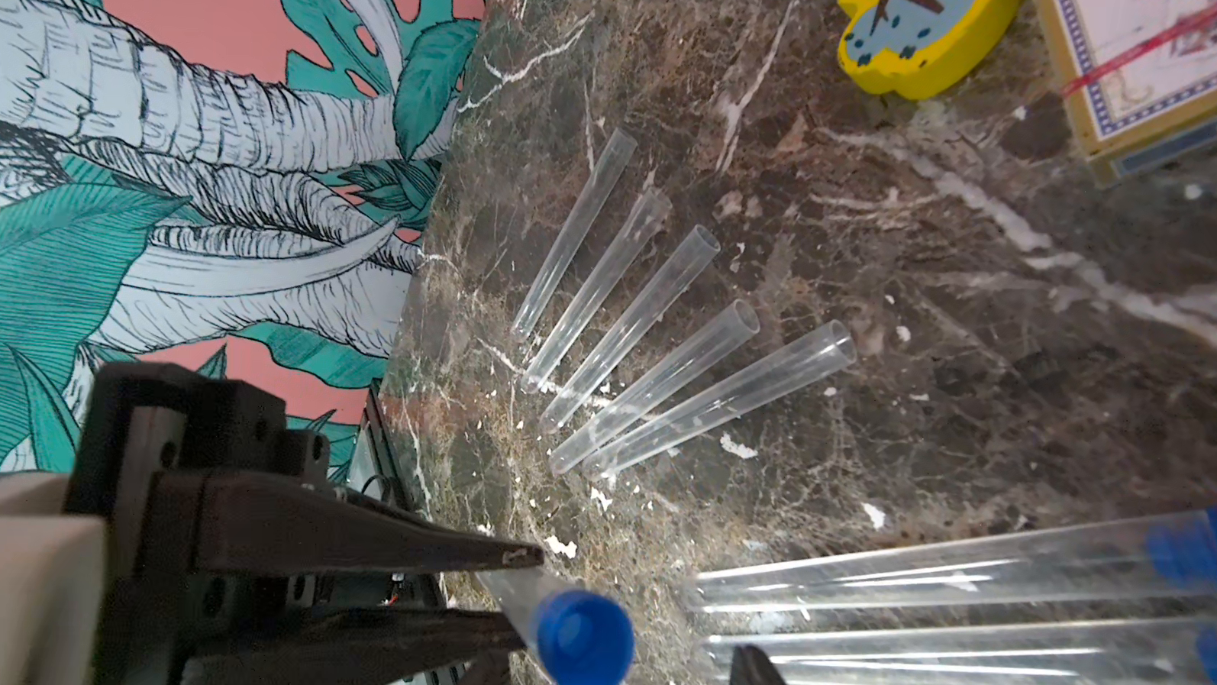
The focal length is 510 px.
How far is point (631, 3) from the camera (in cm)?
32.9
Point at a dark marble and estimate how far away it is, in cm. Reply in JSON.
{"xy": [1103, 343], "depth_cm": 12.6}
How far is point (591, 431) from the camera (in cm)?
28.4
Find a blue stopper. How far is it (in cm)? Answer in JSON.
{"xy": [584, 629], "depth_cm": 8.8}
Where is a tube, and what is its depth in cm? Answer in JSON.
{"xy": [732, 327], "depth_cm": 20.7}
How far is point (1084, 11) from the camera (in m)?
0.125
